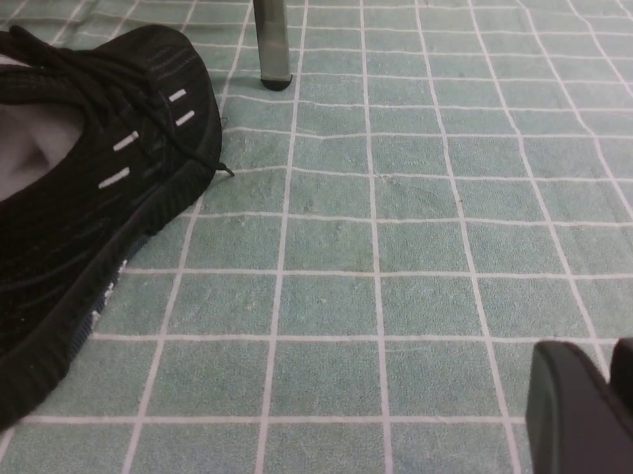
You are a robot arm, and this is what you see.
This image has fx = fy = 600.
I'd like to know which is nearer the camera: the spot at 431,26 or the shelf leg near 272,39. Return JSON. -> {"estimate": "shelf leg near 272,39"}
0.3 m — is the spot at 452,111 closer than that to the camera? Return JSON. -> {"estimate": false}
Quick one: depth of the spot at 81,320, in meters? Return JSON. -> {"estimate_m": 0.255}
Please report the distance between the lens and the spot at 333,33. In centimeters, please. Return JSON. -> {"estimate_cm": 47.9}
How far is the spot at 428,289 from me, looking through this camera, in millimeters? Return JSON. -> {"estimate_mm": 287}
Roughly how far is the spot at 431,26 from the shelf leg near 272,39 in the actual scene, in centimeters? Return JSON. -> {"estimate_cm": 16.2}
